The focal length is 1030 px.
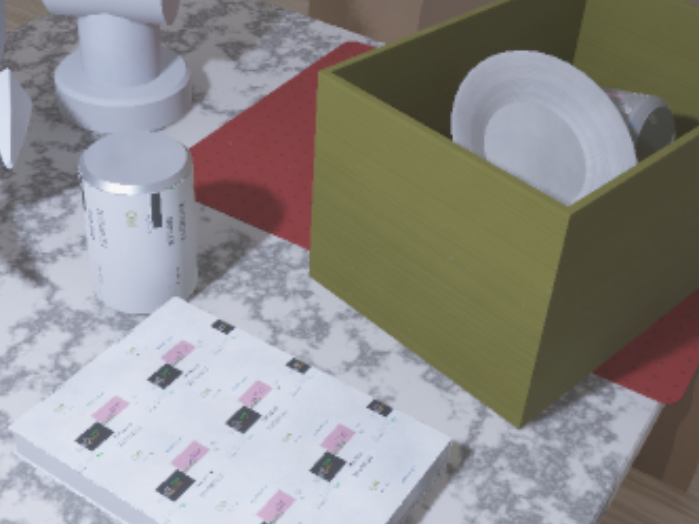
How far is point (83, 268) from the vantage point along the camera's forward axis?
0.757 meters

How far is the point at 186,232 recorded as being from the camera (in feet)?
2.285

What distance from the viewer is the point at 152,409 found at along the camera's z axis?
2.041ft

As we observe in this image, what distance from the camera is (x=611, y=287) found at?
2.124 ft

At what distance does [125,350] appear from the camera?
66.0cm

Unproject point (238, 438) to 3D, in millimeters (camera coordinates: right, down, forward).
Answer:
(-65, 104, 608)

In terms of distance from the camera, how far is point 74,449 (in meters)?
0.595

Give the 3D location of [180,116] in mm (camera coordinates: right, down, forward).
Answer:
(-151, -130, 921)

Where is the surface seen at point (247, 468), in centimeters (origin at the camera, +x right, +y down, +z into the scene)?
(-5.8, 11.8, 59.1)

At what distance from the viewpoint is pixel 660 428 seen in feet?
5.165

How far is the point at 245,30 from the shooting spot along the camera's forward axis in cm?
107.1

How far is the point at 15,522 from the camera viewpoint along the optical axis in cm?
58.1
